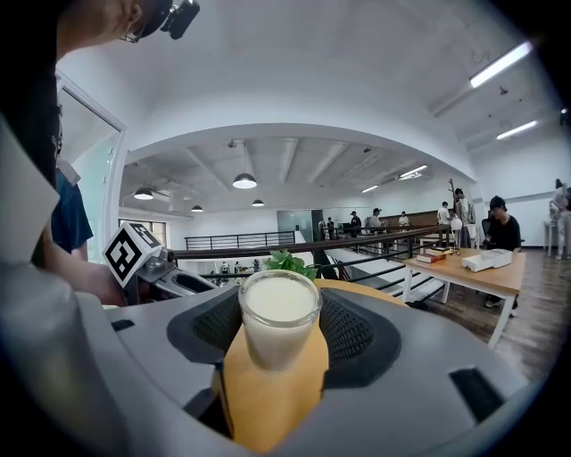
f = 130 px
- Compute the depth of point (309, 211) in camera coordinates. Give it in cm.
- 678 cm
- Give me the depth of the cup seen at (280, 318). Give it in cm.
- 7 cm
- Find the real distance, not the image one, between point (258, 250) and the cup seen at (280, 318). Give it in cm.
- 108 cm
